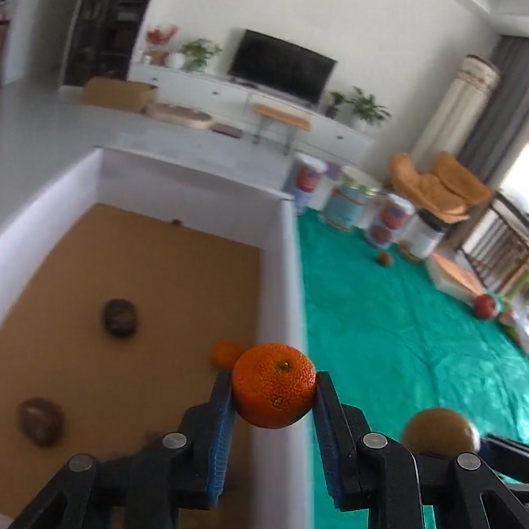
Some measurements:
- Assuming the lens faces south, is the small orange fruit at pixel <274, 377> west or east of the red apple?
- east
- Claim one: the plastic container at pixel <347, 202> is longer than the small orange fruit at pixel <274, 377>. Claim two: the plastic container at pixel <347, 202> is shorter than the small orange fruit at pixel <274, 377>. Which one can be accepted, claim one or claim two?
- claim one
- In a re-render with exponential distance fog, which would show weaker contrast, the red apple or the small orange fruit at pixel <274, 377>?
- the red apple
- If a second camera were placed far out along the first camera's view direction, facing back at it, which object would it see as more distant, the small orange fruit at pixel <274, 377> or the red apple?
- the small orange fruit
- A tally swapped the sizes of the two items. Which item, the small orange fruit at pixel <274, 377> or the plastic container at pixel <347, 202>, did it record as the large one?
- the small orange fruit
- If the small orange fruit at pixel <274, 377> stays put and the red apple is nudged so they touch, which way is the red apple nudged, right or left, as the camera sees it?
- left
